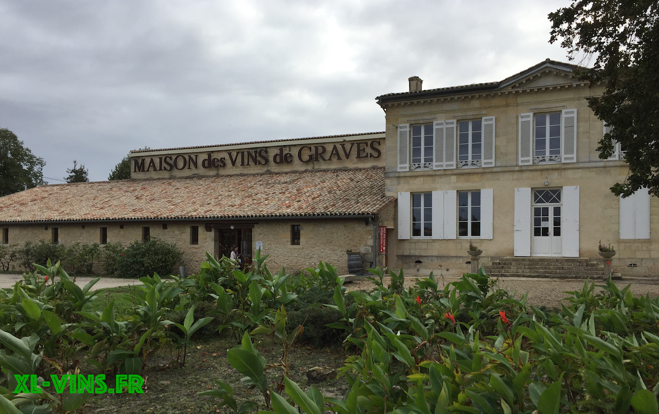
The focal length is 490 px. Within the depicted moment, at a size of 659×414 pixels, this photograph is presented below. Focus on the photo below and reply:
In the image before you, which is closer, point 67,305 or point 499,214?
point 67,305

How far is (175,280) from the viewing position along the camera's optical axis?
548 cm

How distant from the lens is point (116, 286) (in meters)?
13.8

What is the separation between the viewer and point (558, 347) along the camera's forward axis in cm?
225

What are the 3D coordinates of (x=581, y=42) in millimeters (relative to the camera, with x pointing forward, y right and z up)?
(8234, 4268, 2777)

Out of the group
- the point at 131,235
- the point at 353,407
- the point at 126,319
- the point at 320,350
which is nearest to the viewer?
the point at 353,407

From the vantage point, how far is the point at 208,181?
23.8 meters

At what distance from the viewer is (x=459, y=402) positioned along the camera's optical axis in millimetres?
1888

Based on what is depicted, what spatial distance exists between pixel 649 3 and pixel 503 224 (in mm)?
9963

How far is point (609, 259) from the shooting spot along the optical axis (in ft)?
48.2

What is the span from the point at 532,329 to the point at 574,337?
232 millimetres

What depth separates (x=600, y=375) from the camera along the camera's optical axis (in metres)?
2.09

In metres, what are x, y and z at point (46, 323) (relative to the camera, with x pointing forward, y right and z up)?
(3.50, -2.03, -0.84)

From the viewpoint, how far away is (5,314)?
13.2 ft

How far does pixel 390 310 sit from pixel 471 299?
107 cm

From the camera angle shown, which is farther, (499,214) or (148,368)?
(499,214)

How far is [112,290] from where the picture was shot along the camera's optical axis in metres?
11.5

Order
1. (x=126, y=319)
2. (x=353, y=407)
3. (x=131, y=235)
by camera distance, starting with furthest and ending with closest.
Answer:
(x=131, y=235) > (x=126, y=319) > (x=353, y=407)

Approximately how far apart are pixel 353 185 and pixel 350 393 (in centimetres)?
1777

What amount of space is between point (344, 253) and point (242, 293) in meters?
11.4

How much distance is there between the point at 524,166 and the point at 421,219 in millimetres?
3856

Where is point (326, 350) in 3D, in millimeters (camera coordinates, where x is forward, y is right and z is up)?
(5254, -31, -1549)
